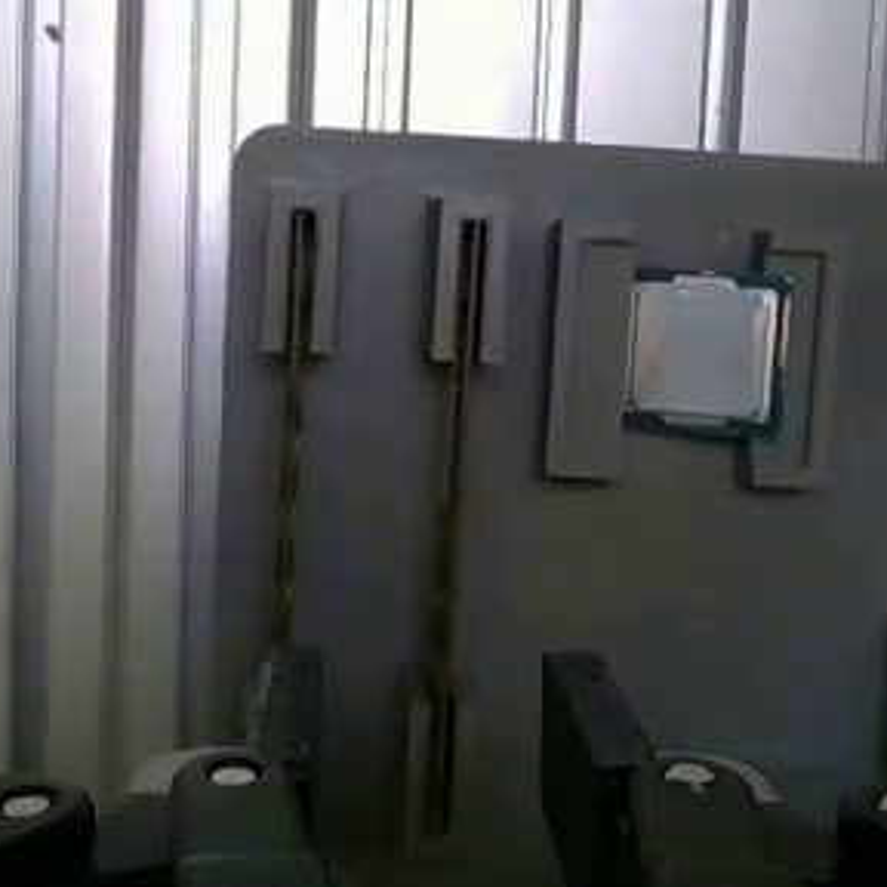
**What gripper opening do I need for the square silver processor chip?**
0.032 m

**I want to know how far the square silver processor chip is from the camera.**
The square silver processor chip sits about 0.272 m away.

